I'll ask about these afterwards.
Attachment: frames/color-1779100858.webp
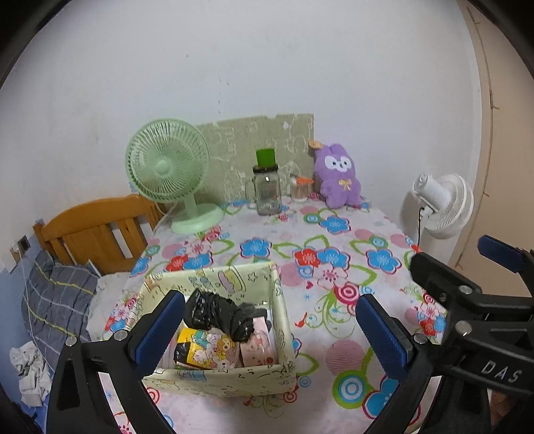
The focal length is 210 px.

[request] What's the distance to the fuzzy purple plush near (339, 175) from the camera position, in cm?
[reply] 57.9
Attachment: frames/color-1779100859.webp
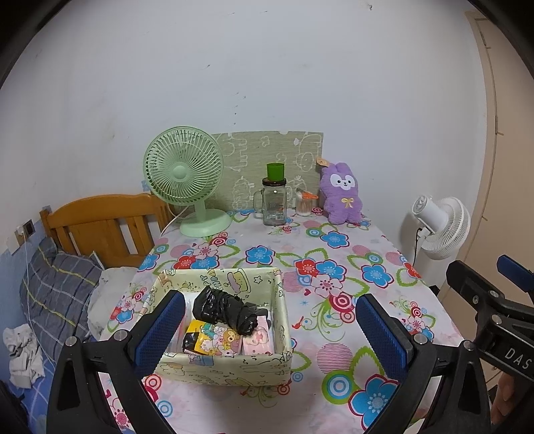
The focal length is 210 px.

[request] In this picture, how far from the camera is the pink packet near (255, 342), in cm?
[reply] 25.7
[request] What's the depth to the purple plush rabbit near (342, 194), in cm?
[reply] 62.3
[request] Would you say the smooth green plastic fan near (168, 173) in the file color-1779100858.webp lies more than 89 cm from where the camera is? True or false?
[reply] false
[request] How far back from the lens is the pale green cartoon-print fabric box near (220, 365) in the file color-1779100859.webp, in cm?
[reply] 18.2
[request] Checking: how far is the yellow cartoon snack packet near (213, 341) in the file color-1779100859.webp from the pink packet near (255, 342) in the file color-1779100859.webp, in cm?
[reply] 6.1
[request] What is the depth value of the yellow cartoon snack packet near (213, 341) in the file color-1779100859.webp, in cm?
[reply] 22.8
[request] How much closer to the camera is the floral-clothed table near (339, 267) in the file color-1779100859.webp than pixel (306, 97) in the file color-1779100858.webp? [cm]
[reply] 9.6
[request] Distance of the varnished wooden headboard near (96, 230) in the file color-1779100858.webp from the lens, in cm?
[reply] 66.1
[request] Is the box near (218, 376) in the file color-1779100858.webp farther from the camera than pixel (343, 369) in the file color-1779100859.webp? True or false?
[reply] false
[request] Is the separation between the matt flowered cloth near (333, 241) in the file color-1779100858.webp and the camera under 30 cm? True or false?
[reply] false
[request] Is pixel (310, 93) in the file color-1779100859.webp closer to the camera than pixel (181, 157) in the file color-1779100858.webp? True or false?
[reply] false
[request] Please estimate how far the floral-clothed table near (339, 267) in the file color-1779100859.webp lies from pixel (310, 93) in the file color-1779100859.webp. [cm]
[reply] 56.1
